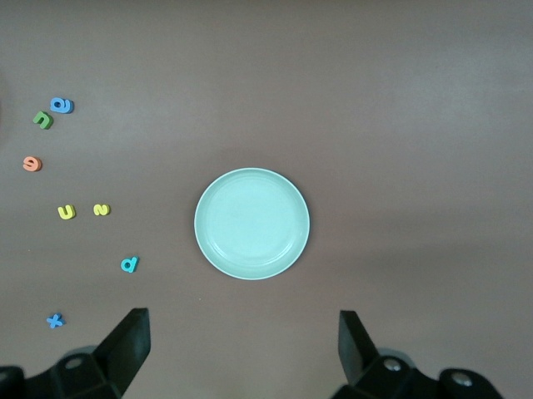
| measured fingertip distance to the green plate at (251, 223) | 16.2 inches |
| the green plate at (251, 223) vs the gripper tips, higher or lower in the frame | higher |
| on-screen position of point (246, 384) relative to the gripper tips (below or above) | below |
